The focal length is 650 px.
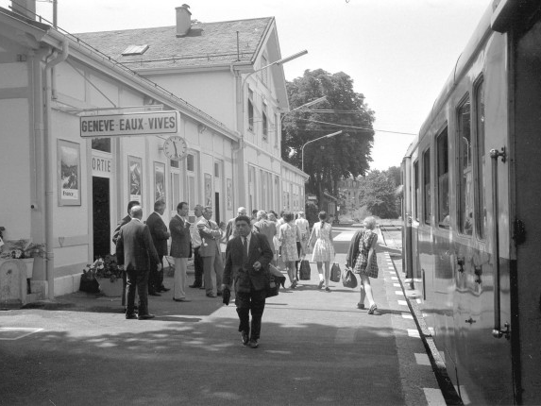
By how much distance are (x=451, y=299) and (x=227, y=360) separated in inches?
111

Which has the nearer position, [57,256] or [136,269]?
[136,269]

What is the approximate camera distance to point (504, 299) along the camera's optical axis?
10.2 ft

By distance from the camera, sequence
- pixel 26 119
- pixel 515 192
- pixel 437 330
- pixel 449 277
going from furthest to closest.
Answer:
pixel 26 119, pixel 437 330, pixel 449 277, pixel 515 192

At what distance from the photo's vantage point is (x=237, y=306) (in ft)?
25.8

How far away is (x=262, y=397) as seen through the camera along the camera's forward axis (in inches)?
221

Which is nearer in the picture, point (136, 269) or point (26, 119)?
point (136, 269)

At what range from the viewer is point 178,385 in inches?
235

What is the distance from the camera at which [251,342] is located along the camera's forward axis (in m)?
7.69

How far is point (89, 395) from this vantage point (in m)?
5.65

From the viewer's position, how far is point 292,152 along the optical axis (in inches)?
2386

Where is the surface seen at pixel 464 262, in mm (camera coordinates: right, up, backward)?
(1302, -397, -4404)

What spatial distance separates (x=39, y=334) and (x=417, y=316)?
19.1 ft

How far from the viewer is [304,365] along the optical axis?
22.2 feet

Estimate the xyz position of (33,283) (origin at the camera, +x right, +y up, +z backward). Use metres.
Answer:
(-4.00, -1.36, -10.88)

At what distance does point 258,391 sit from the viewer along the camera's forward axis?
19.1 ft

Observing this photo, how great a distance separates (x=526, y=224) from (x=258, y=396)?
3.36 meters

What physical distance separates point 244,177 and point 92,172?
13881 millimetres

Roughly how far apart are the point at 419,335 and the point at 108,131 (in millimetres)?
6668

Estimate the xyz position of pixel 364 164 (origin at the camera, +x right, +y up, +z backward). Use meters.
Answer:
(8.60, 3.49, -59.44)

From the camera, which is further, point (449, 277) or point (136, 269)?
point (136, 269)

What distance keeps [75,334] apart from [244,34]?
2264 cm

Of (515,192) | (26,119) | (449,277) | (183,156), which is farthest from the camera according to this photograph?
(183,156)
